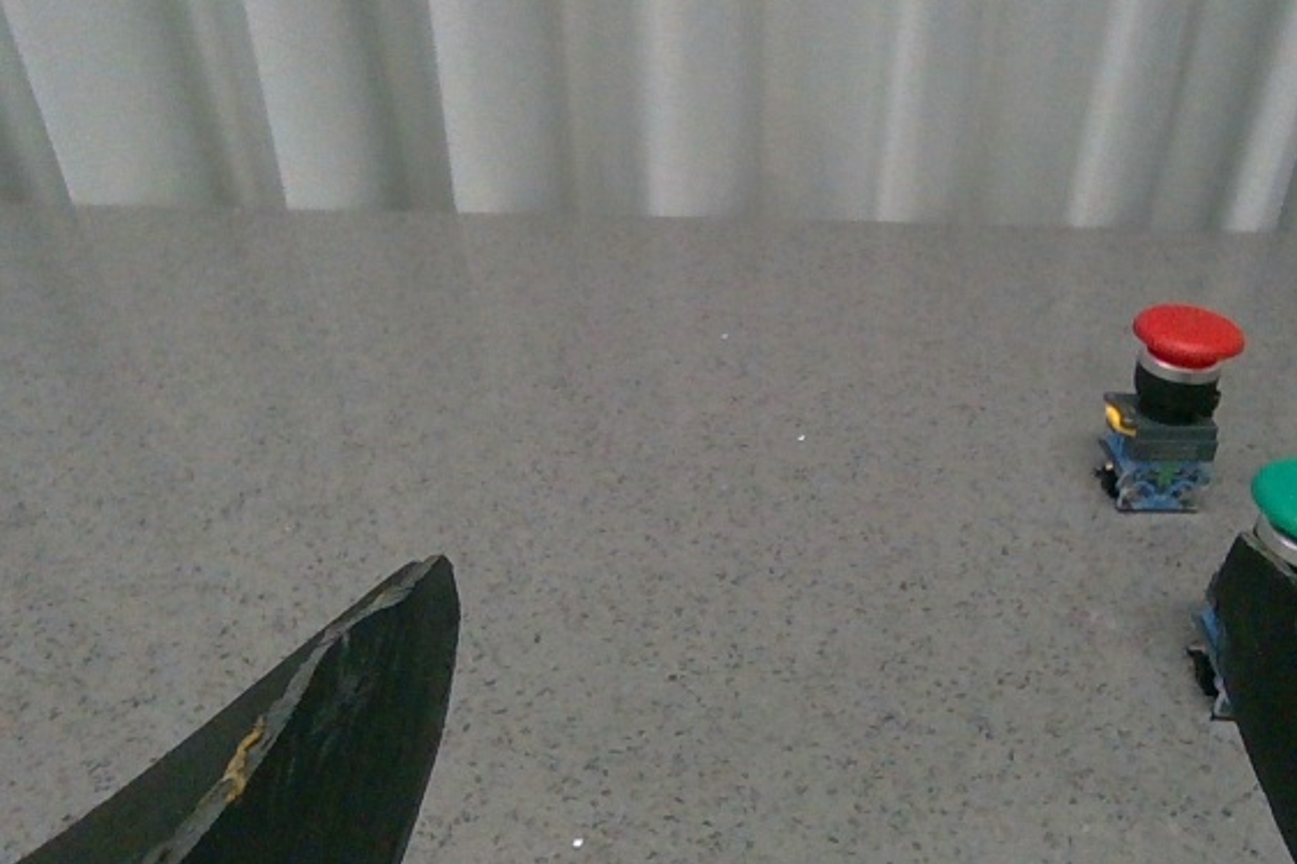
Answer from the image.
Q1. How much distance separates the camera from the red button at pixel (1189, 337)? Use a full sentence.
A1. The estimated depth of the red button at pixel (1189, 337) from the camera is 33 centimetres.

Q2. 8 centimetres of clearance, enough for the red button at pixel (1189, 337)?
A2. Yes.

